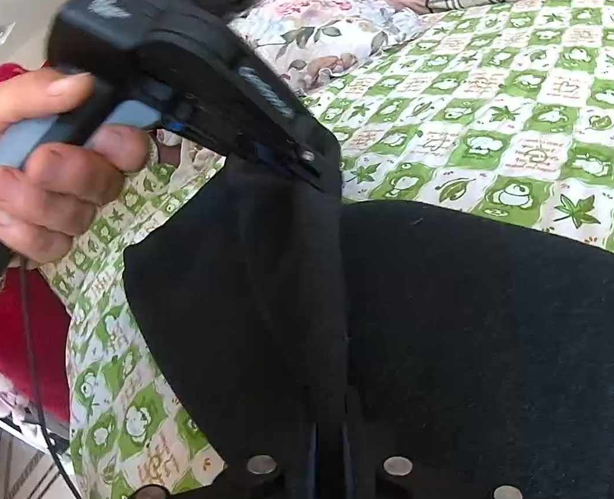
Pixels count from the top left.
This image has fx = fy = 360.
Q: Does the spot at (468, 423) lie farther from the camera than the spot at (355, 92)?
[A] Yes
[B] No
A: B
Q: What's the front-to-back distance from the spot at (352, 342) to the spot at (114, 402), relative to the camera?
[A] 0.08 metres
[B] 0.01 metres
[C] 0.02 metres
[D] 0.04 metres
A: A
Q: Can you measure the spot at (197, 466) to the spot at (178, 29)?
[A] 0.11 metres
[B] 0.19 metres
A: B
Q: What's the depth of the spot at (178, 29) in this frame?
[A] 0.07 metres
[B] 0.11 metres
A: B
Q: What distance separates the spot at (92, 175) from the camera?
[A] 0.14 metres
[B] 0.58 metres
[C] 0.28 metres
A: A
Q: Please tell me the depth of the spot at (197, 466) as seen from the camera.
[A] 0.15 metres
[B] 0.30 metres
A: A
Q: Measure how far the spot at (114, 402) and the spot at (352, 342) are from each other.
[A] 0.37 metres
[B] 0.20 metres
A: B
